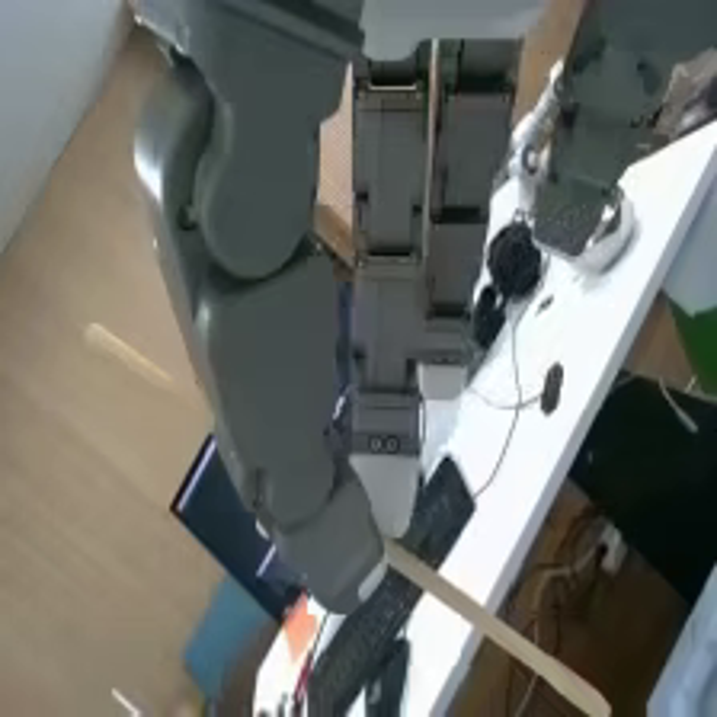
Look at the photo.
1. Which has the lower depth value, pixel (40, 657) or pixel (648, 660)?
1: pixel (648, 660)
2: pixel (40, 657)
1
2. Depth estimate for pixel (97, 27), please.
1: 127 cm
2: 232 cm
2
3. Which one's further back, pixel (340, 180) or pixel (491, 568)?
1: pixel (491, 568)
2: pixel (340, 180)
2
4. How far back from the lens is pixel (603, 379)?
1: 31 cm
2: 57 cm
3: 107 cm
2
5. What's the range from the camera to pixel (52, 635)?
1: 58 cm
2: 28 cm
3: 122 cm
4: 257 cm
4
